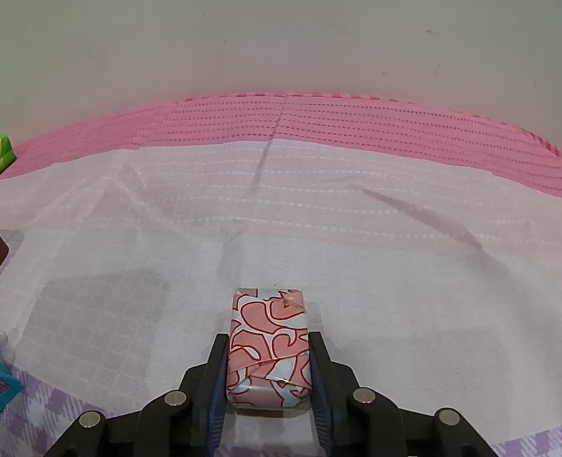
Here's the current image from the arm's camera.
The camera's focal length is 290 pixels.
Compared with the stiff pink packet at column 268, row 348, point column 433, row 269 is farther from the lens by 5cm.
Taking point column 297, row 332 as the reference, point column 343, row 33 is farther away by 21cm.
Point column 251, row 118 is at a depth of 32cm.
